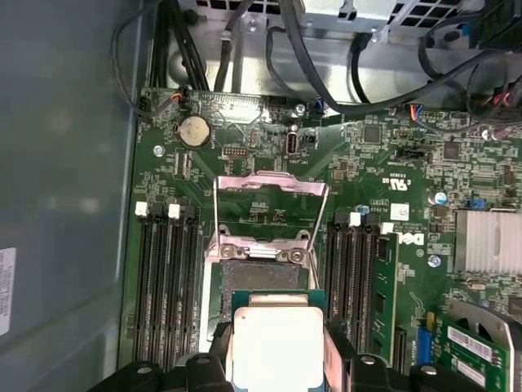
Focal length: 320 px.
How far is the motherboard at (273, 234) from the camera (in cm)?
21.6
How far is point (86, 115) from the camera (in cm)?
15.7
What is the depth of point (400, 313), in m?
0.22
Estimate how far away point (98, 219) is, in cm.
17.9
